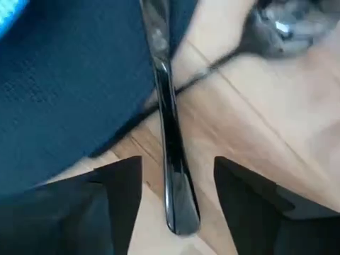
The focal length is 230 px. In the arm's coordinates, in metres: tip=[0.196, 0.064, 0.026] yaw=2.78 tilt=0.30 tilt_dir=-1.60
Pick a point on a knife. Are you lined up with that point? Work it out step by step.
Knife: pixel (167, 142)
Spot straight below the gripper: (181, 154)
Gap right in the image ~ -0.008 m
Gap up in the image ~ 0.008 m
Image right, in the arm's axes = (cos(yaw), sin(yaw)) = (cos(2.78), sin(2.78)) = (-0.935, 0.354)
Image up, in the arm's axes = (-sin(yaw), cos(yaw)) = (-0.354, -0.935)
Move = gap right * image right + gap up * image up = -0.008 * (-0.935, 0.354) + 0.008 * (-0.354, -0.935) = (0.005, -0.010) m
Target = tip + move = (0.196, 0.064) + (0.005, -0.010) = (0.201, 0.054) m
Distance to move = sqrt(0.005**2 + (-0.010)**2) = 0.011 m
Lined up (within 0.02 m)? 0.011 < 0.02, so yes
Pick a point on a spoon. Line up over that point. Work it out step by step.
Spoon: pixel (287, 25)
Spot straight below the gripper: (181, 154)
Gap right in the image ~ 0.062 m
Gap up in the image ~ 0.077 m
Image right, in the arm's axes = (cos(yaw), sin(yaw)) = (cos(2.78), sin(2.78)) = (-0.935, 0.354)
Image up, in the arm's axes = (-sin(yaw), cos(yaw)) = (-0.354, -0.935)
Move = gap right * image right + gap up * image up = 0.062 * (-0.935, 0.354) + 0.077 * (-0.354, -0.935) = (-0.085, -0.050) m
Target = tip + move = (0.196, 0.064) + (-0.085, -0.050) = (0.111, 0.014) m
Distance to move = sqrt((-0.085)**2 + (-0.050)**2) = 0.099 m
Lined up before moving (within 0.02 m)? 0.099 >= 0.02, so no
